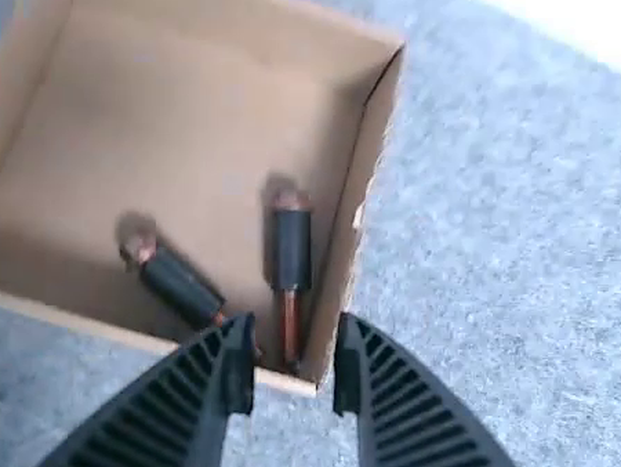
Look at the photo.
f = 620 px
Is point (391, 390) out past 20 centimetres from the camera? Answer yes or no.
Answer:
No
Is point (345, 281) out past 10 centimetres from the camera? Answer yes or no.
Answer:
Yes
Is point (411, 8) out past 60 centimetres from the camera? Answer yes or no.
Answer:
No
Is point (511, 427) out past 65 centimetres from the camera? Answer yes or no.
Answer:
No
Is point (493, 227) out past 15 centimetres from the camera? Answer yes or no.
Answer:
Yes
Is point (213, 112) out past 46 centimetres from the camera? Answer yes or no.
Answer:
No
